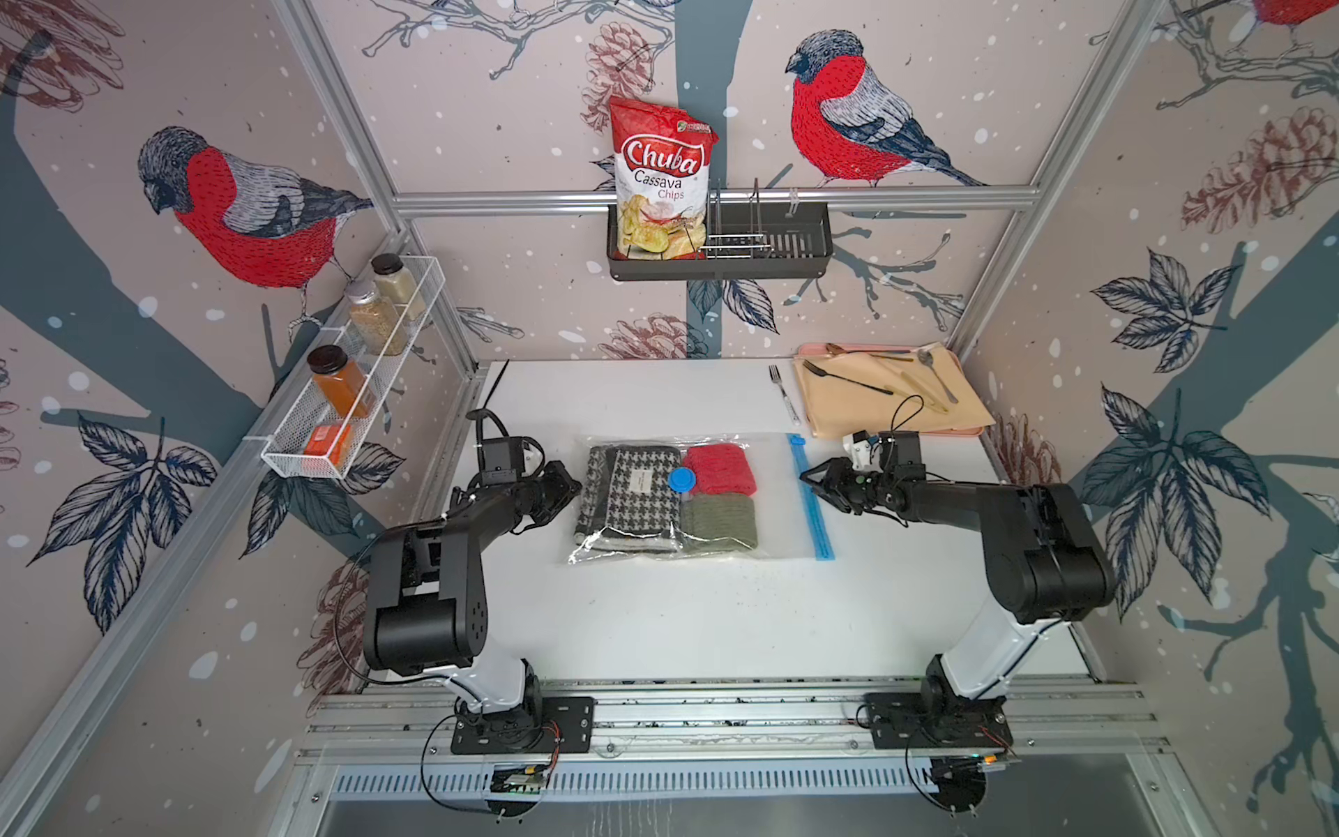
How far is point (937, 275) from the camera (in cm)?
113.7
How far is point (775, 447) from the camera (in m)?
1.06
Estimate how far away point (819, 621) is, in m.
0.85
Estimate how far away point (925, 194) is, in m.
0.95
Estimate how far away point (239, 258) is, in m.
0.66
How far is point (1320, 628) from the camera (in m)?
0.56
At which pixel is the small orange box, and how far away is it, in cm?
(325, 441), 68.2 cm
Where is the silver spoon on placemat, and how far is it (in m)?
(925, 356), 1.230 m
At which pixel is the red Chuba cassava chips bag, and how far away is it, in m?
(661, 153), 0.797 m
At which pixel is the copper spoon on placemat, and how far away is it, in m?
(833, 349), 1.241 m
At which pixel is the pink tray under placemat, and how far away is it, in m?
(803, 350), 1.267 m
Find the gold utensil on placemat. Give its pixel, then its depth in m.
(918, 388), 1.178 m
